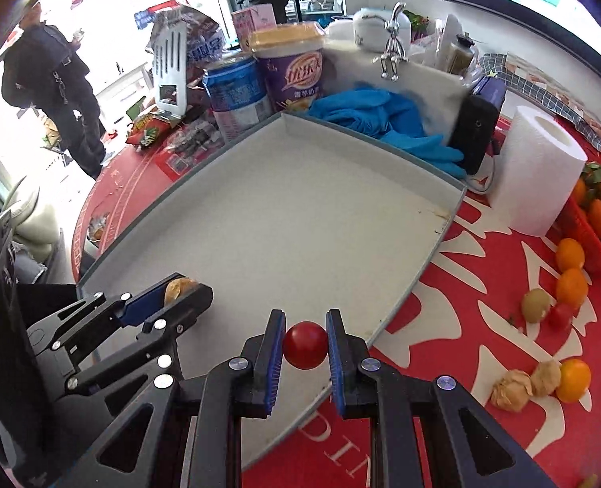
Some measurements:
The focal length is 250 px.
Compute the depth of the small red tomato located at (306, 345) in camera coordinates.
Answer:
about 0.10 metres
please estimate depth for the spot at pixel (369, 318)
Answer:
about 0.15 metres
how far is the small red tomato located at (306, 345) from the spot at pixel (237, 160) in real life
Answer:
about 0.20 metres
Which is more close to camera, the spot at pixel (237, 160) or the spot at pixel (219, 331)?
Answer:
the spot at pixel (219, 331)
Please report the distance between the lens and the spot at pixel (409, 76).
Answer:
about 0.18 metres
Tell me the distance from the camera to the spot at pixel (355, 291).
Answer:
about 0.16 metres
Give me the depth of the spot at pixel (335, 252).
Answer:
about 0.18 metres
